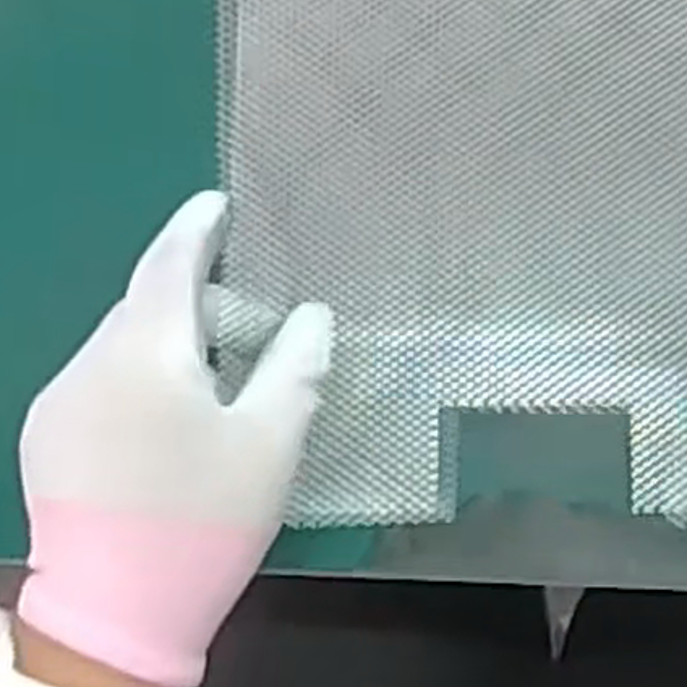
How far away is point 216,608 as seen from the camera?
395mm

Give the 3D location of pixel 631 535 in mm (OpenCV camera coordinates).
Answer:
(113, 75, 450)

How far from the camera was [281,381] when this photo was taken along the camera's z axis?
403mm

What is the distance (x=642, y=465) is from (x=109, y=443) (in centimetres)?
19.9

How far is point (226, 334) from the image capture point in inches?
16.50

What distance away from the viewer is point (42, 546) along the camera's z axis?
0.40m

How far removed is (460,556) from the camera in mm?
461

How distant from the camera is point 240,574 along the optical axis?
1.303 feet

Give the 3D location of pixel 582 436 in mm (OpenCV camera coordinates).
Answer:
(96, 38, 463)

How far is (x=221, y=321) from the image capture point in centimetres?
41.8

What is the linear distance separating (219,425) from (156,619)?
0.210 feet

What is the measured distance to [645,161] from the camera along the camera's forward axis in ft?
1.42

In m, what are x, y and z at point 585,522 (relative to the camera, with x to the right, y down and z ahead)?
(0.096, 0.071, 0.457)

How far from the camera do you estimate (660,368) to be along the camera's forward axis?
44.3 cm
